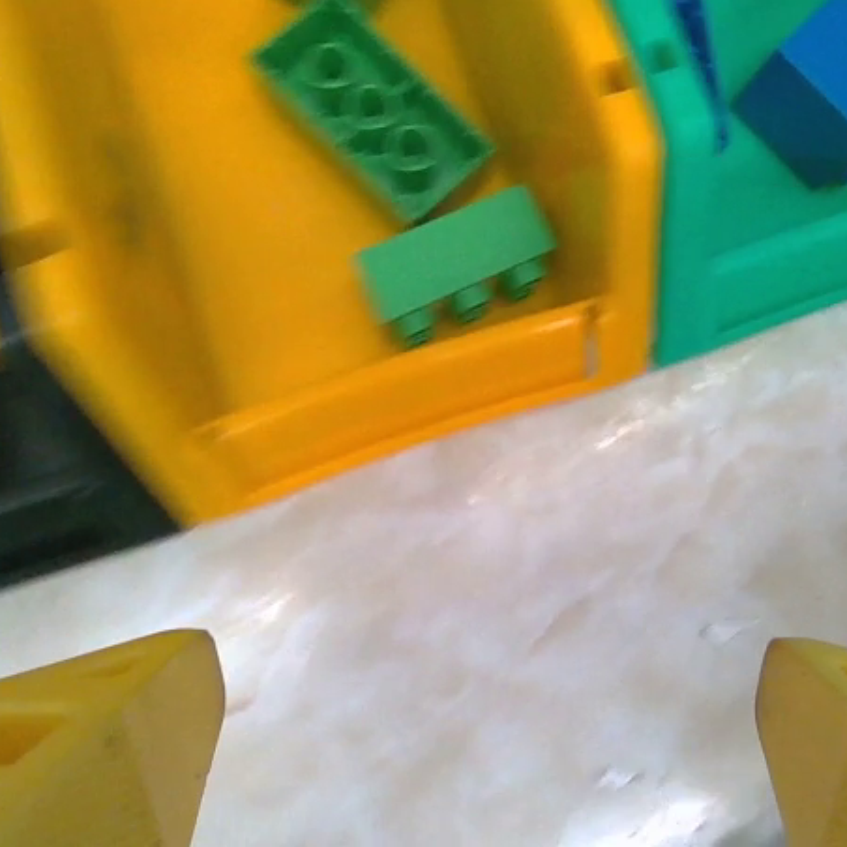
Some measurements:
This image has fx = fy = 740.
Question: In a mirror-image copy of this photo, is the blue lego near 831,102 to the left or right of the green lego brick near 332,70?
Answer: Left

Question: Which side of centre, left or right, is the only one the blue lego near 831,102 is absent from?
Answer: Left

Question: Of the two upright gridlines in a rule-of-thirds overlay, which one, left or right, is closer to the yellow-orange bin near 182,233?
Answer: Left

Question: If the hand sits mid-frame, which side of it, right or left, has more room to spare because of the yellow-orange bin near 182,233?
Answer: Right

